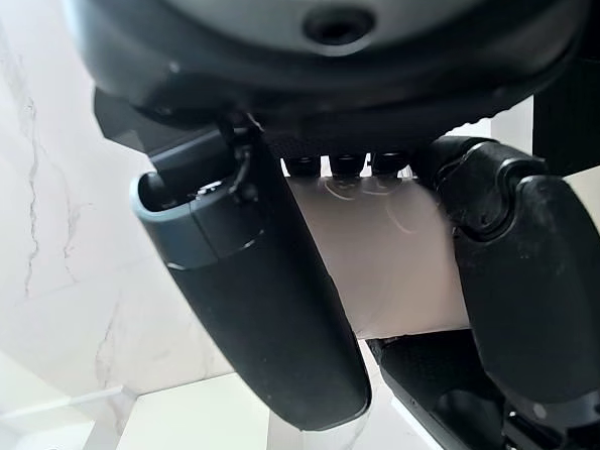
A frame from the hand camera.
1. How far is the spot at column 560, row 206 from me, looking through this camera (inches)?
approx. 2.9 inches
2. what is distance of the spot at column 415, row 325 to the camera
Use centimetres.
approx. 10.4 centimetres
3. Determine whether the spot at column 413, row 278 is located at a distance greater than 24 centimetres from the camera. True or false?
false
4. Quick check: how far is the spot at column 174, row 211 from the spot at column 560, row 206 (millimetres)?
approx. 90 millimetres
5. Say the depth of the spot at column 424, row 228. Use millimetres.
approx. 99 millimetres
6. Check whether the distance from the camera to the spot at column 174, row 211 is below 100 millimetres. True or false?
true
